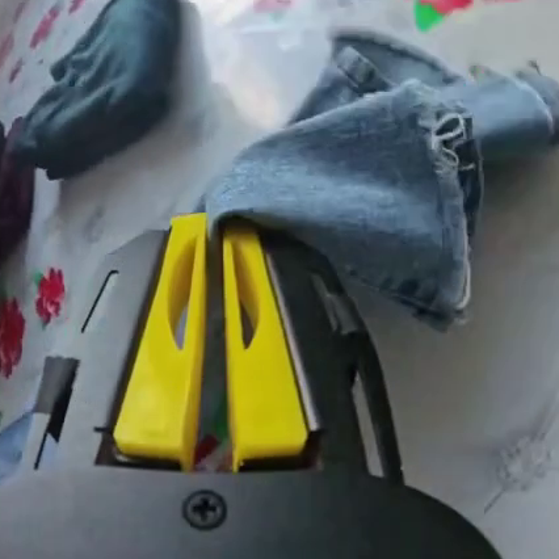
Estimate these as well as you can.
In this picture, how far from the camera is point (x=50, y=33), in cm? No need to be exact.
The depth is 66 cm.
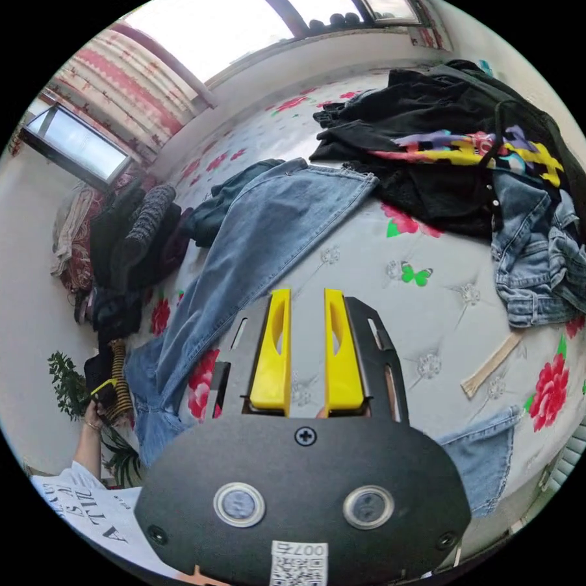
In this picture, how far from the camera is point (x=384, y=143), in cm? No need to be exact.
The depth is 30 cm.
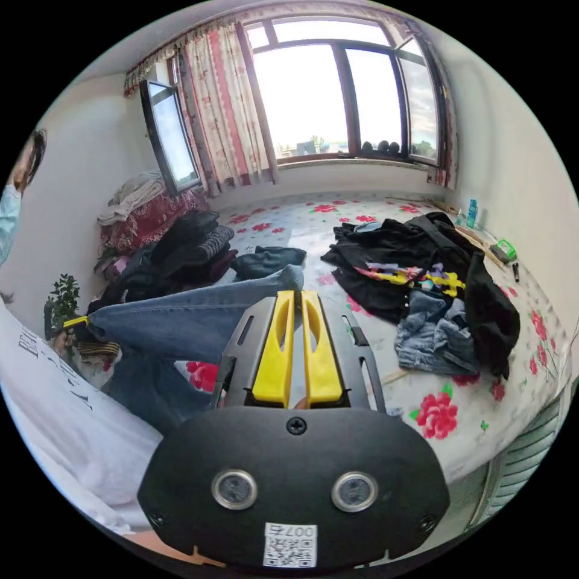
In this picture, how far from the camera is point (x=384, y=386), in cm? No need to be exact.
The depth is 37 cm.
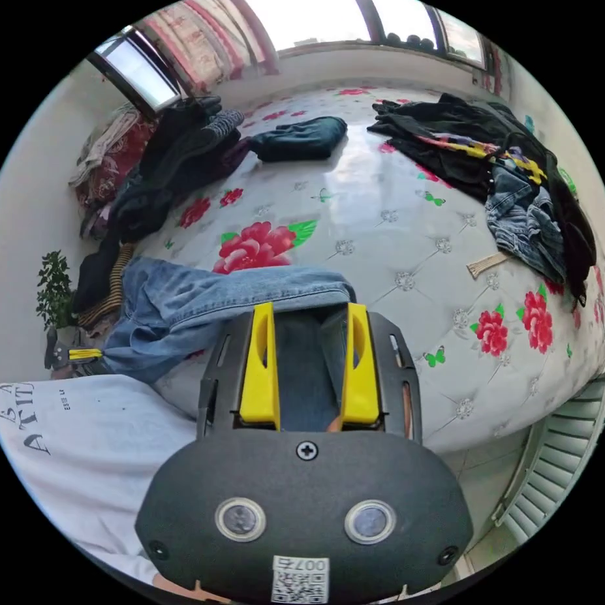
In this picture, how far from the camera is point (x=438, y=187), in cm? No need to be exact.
The depth is 34 cm.
